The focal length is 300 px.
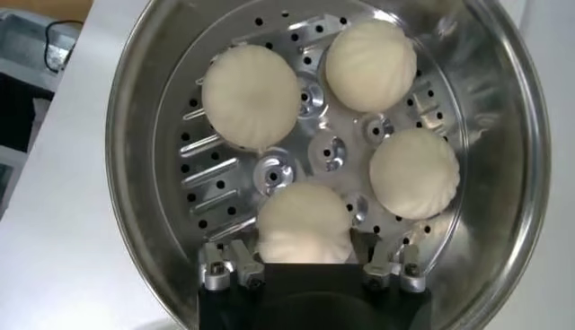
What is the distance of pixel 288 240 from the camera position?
0.220m

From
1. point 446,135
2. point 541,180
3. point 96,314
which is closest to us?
point 541,180

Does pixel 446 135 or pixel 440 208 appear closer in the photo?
pixel 440 208

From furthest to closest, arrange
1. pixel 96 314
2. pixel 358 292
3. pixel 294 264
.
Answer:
1. pixel 96 314
2. pixel 294 264
3. pixel 358 292

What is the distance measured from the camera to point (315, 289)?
0.465ft

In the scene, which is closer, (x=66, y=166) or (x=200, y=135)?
(x=200, y=135)

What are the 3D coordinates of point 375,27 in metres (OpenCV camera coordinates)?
(0.065, -0.107, 0.224)

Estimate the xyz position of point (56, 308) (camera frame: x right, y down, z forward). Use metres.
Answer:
(-0.270, 0.163, 0.336)

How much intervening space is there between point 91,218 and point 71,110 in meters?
0.131

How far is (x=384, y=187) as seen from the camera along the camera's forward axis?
239 millimetres

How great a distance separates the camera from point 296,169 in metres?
0.249

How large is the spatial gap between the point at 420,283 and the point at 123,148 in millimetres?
171

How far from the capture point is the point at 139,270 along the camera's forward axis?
6.13 inches

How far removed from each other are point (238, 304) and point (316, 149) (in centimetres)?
15.1

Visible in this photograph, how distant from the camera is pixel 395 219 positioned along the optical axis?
0.263m

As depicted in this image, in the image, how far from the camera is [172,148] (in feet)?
0.751

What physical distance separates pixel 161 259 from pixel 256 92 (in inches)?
5.29

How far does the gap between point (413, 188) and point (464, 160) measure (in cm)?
7.4

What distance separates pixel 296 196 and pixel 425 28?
0.612ft

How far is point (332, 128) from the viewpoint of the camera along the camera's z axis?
25.6 centimetres

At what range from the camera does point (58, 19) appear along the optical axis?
2.696 feet

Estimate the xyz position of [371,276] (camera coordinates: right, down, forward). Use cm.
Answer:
(4.0, 5.5, 14.5)

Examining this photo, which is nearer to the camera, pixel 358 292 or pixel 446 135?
pixel 358 292
